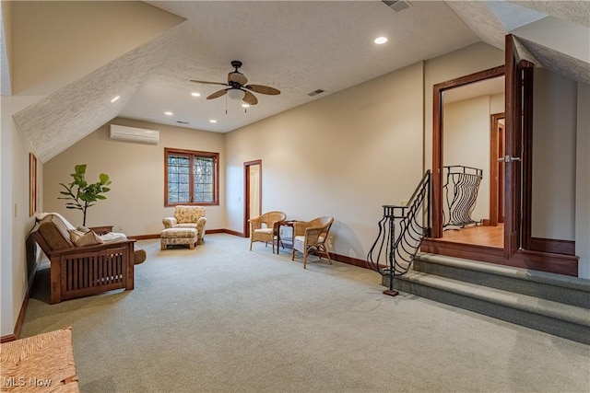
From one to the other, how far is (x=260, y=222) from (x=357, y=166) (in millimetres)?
2861

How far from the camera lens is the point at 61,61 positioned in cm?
257

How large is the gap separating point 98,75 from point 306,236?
355 centimetres

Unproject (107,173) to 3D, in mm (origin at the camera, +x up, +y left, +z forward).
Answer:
(579, 4715, 7359)

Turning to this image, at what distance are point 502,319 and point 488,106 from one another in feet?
14.4

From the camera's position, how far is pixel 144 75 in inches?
168

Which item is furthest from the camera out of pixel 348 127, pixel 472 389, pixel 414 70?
pixel 348 127

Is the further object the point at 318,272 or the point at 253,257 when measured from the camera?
the point at 253,257

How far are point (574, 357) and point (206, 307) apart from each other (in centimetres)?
335

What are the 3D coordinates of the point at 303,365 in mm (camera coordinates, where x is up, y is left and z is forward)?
(-1278, -66, 2207)

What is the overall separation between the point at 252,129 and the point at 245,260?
400 cm

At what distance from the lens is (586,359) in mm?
2266

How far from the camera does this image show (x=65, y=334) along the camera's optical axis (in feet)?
5.99

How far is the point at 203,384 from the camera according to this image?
199cm

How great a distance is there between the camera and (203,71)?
4613 mm

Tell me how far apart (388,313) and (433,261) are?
113cm

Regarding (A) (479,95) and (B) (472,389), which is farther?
(A) (479,95)

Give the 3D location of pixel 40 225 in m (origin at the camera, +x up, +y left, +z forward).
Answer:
(-0.35, 2.99, 3.43)

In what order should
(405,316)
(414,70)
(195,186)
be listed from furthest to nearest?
(195,186) → (414,70) → (405,316)

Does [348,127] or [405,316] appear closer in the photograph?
[405,316]

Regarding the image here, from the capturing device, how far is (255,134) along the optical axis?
797 centimetres

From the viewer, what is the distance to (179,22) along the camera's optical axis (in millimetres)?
3174

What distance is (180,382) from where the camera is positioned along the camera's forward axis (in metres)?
2.00
